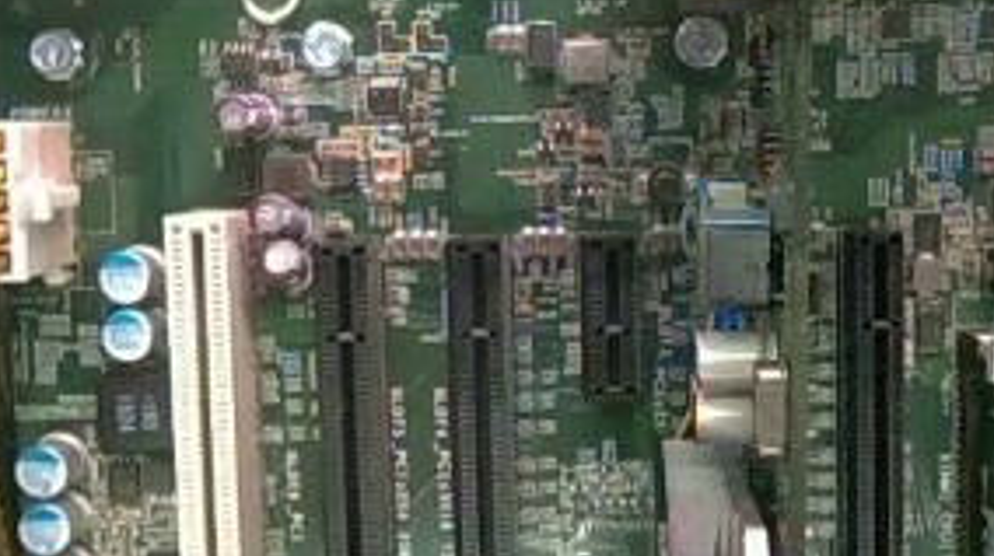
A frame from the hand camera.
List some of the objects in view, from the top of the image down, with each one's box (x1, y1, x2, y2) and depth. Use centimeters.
1. silver capacitor: [248, 192, 315, 245], 20.8 cm
2. black expansion slot: [578, 234, 644, 399], 21.5 cm
3. silver capacitor: [256, 241, 315, 297], 20.7 cm

